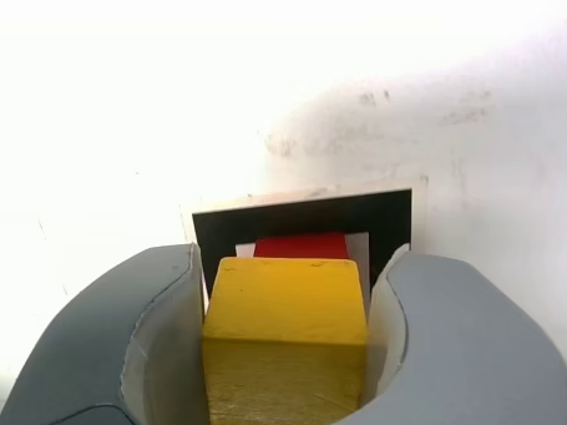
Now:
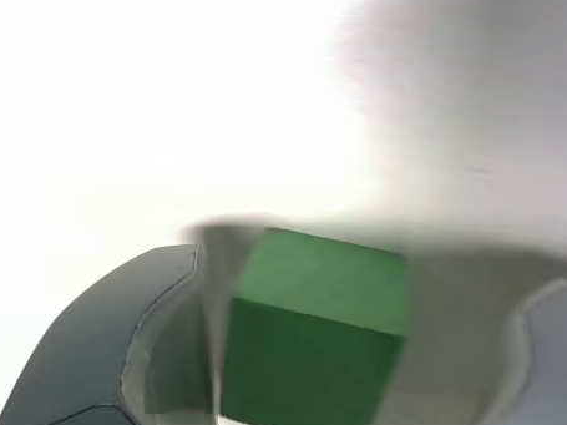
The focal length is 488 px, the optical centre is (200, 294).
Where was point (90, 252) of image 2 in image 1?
out of view
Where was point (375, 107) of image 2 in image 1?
out of view
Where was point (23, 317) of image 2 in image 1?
out of view
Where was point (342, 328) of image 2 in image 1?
moved
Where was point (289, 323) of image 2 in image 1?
moved
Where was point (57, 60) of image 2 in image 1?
out of view
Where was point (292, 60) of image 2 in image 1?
out of view
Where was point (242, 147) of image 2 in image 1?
out of view
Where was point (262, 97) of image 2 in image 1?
out of view
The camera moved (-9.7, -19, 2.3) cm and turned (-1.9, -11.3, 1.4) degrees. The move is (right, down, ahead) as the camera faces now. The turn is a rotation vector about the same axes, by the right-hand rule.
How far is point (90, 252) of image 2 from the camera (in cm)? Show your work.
In image 1: out of view, so can't triangulate
Depth: about 17.0 cm
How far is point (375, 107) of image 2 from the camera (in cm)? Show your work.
In image 1: out of view, so can't triangulate
Depth: about 11.7 cm
